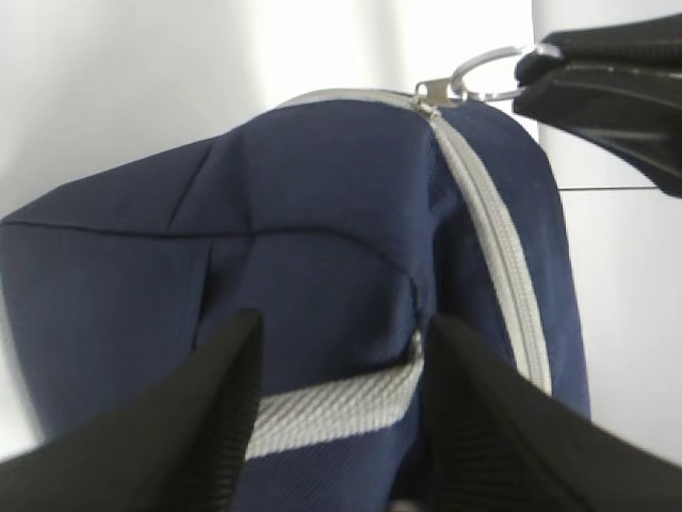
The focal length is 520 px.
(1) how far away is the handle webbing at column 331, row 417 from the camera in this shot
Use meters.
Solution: about 0.125 m
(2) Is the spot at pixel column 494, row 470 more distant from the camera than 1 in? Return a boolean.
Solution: true
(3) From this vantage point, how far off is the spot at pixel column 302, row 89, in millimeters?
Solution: about 390 mm
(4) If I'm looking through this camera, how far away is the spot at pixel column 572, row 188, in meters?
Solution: about 0.753 m
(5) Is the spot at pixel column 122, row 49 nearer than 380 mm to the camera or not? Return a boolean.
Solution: true
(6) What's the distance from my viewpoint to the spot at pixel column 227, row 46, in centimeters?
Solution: about 34.5 cm
